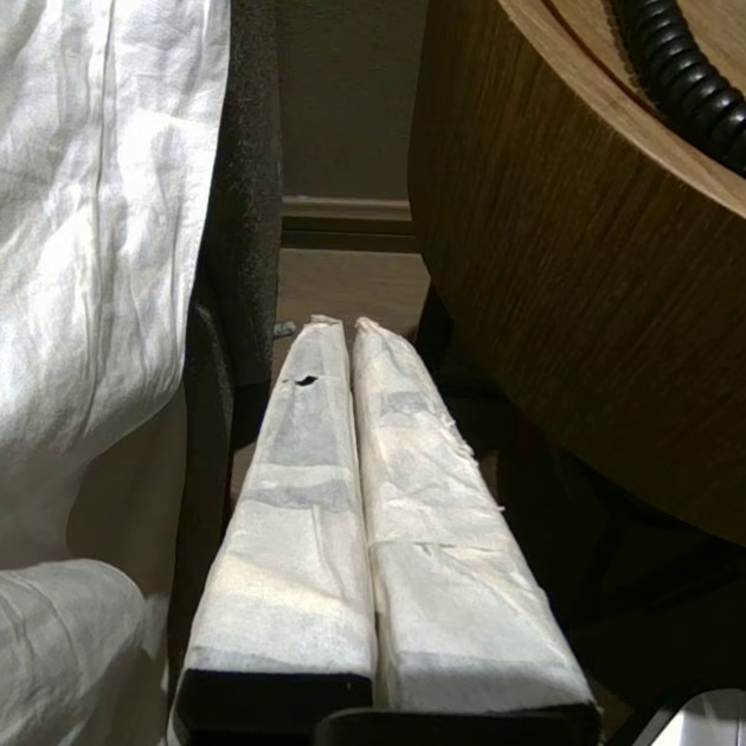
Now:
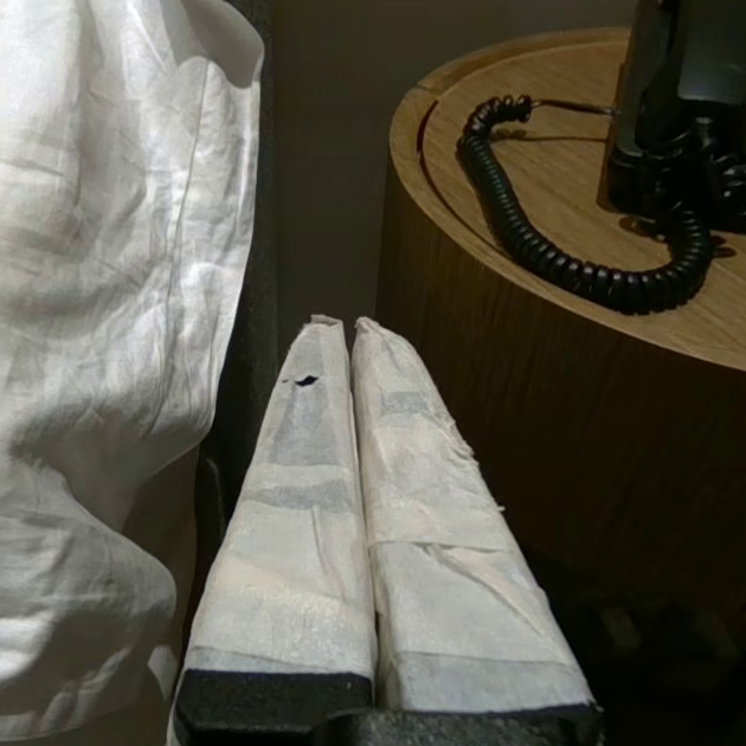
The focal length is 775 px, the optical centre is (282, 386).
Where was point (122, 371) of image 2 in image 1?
[20, 362]
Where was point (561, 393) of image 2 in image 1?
[711, 335]
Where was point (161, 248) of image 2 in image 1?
[80, 103]
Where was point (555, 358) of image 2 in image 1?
[716, 289]
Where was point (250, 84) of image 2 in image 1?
out of view
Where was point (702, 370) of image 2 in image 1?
out of view
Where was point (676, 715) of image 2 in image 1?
[706, 534]
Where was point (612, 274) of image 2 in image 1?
out of view
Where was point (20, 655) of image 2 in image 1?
out of view
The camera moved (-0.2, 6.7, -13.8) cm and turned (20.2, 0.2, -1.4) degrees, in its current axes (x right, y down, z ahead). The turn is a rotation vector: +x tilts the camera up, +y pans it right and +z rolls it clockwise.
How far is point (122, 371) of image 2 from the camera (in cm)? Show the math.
Match in image 1: (20, 362)
Lens distortion: small
Corrected for the turn = (20, 362) rotated by (-20.2, -0.2, 1.4) degrees = (0, 637)
Disparity in y = 637 - 371 = 266 px
Pixels from centre = 637 - 386 = 251 px
Depth = (focal length × move down - pixels from centre × move ahead) / disparity = (775 × 6.7 - 251 × (-13.8)) / 266 = (5192.5 - (-3463.8)) / 266 = 8656.3 / 266 = 32.5 cm
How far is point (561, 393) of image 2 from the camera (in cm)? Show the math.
Match in image 1: (711, 335)
Lens distortion: small
Corrected for the turn = (711, 335) rotated by (-20.2, -0.2, 1.4) degrees = (723, 626)
Disparity in y = 626 - 393 = 233 px
Pixels from centre = 626 - 386 = 240 px
Depth = (focal length × move down - pixels from centre × move ahead) / disparity = (775 × 6.7 - 240 × (-13.8)) / 233 = (5192.5 - (-3312)) / 233 = 8504.5 / 233 = 36.5 cm
